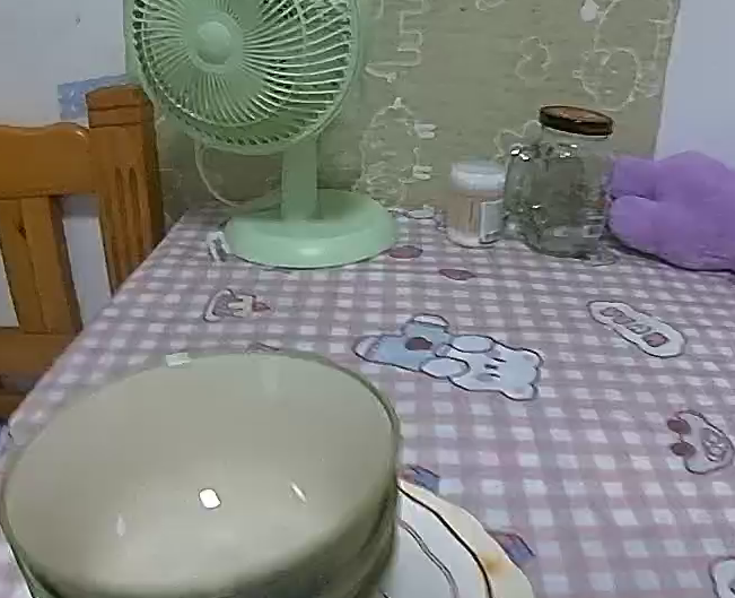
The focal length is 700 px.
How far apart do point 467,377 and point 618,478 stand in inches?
5.19

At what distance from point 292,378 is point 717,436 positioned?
0.32 metres

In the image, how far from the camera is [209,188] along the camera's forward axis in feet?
2.60

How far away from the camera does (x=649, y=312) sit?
0.57m

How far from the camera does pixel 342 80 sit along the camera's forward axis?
1.709ft

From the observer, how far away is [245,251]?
644 mm

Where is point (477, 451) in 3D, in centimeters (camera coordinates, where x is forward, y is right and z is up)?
(39.8, 6.4, -8.9)

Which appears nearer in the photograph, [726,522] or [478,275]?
[726,522]

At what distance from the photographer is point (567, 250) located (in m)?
0.66

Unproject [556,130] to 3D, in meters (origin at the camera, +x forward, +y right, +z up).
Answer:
(0.618, 0.171, 0.161)

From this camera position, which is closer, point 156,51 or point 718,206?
point 156,51

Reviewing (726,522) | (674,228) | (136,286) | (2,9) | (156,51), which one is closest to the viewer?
(726,522)

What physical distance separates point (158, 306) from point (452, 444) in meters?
0.28

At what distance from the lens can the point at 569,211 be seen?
64.4 cm

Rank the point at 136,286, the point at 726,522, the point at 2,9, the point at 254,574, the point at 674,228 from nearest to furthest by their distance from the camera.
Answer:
1. the point at 254,574
2. the point at 726,522
3. the point at 136,286
4. the point at 674,228
5. the point at 2,9

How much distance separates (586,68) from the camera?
68.4 centimetres

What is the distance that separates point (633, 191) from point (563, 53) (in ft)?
0.54

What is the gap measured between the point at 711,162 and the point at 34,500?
690 millimetres

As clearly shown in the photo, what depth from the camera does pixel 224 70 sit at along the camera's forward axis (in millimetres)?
515

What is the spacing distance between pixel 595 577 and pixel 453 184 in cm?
43.1

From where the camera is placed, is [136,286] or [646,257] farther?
[646,257]

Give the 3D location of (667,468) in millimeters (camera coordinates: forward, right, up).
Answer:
(386, 183, -99)

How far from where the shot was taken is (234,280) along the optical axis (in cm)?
60.0
